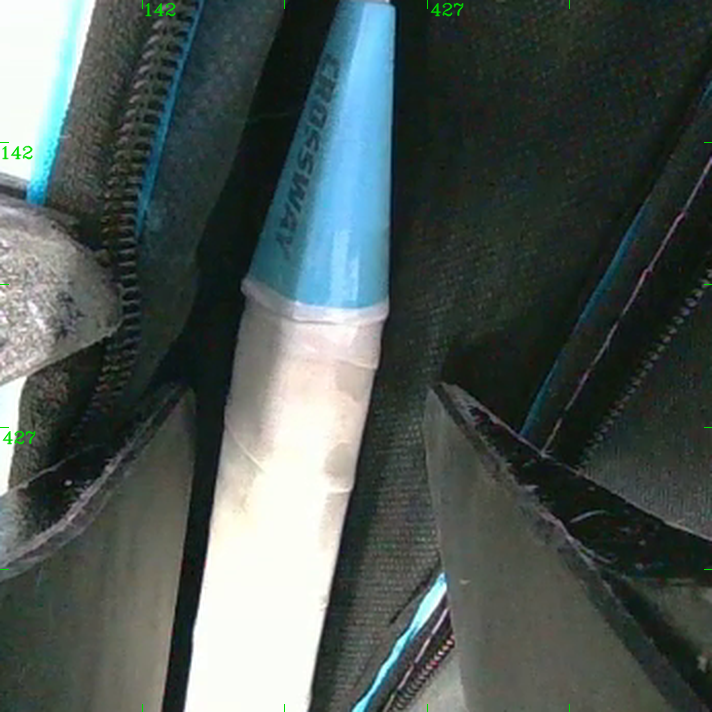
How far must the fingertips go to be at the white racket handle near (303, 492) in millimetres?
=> ~20 mm
